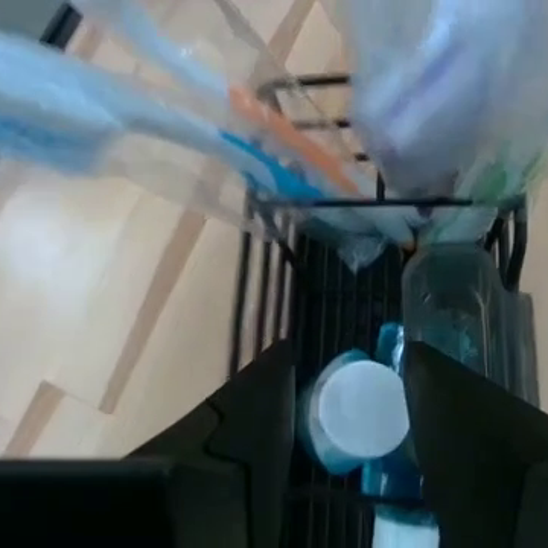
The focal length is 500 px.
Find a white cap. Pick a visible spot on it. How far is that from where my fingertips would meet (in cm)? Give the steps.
Where the fingertips would meet: pixel (351, 359), depth ~ 10.9 cm
White cap: pixel (361, 408), depth ~ 11.5 cm
Ahead = object depth - fingertip depth = 11.5 - 10.9 = 0.6 cm
Right of the fingertips ~ 0.3 cm
Down from the fingertips ~ 1.2 cm
Total distance = sqrt(ahead**2 + right**2 + down**2) = sqrt(0.6**2 + 0.3**2 + 1.2**2) = 1.4 cm
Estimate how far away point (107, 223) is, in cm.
26.4
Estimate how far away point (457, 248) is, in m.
0.132
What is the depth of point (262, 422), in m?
0.069
